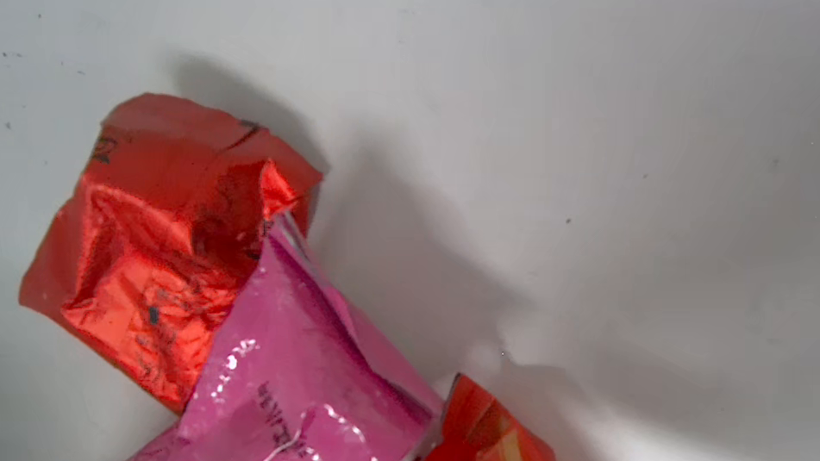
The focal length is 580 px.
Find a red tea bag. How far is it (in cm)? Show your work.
Position in the image: (150, 248)
Opposite edges: (88, 343), (243, 121)
Size in the image = √((243 - 88)² + (343 - 121)²) = 271 px
Real size ≈ 6.6 cm
Depth = focal length × real size / size in the image = 580 × 6.6 / 271 = 14.1 cm
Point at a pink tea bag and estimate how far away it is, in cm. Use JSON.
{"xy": [310, 406], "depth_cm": 12.0}
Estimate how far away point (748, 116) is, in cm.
12.5
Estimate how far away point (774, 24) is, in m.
0.12
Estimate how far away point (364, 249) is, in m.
0.15
